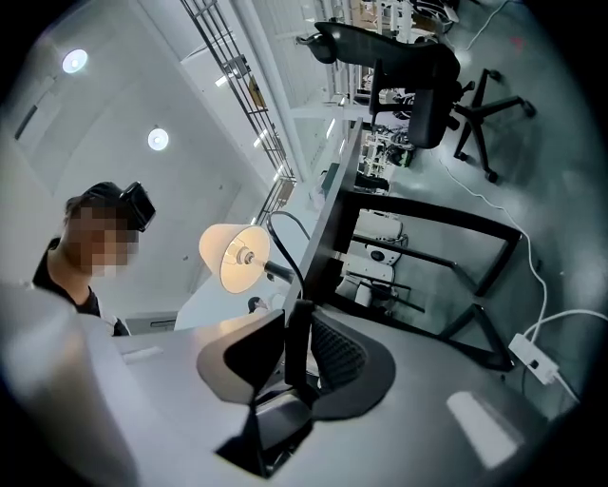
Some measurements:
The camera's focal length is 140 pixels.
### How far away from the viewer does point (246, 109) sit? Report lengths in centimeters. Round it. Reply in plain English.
From where the picture was taken, point (246, 109) is about 261 cm away.

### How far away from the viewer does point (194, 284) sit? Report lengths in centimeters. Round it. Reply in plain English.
From where the picture was taken, point (194, 284) is about 501 cm away.

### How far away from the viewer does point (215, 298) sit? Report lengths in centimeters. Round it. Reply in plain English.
From where the picture was taken, point (215, 298) is about 228 cm away.

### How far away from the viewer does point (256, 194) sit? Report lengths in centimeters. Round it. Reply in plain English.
From where the picture was taken, point (256, 194) is about 706 cm away.

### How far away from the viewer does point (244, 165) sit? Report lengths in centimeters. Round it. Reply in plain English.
From where the picture was taken, point (244, 165) is about 504 cm away.

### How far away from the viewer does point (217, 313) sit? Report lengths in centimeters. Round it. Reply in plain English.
From where the picture was taken, point (217, 313) is about 213 cm away.

